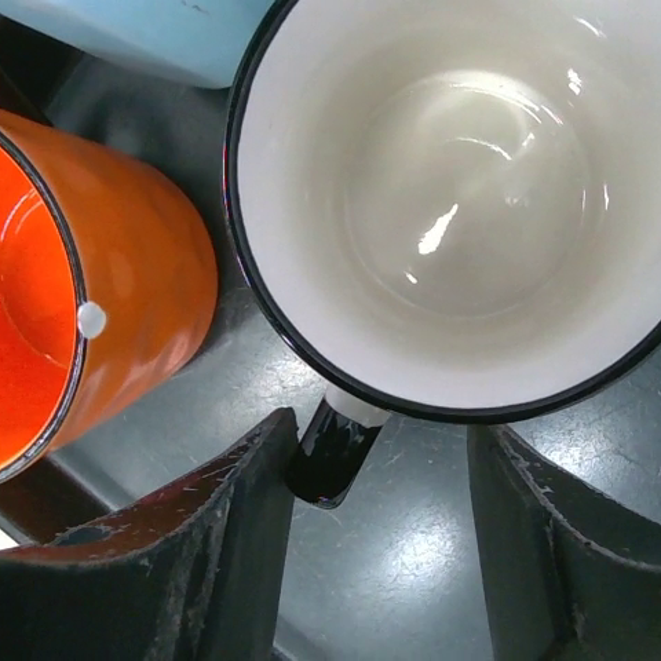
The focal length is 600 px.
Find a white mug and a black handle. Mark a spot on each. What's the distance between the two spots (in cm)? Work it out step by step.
White mug: pixel (395, 110), depth ≈ 11.5 cm
Black handle: pixel (339, 439), depth ≈ 12.2 cm
Difference across the image ≈ 6.6 cm
Depth difference = 12.2 - 11.5 = 0.7 cm
Straight-line distance = √(difference across the image² + depth difference²) = √(6.6² + 0.7²) = 6.6 cm
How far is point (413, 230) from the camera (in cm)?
12.0
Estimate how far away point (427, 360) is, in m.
0.110
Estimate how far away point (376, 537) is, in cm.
21.6
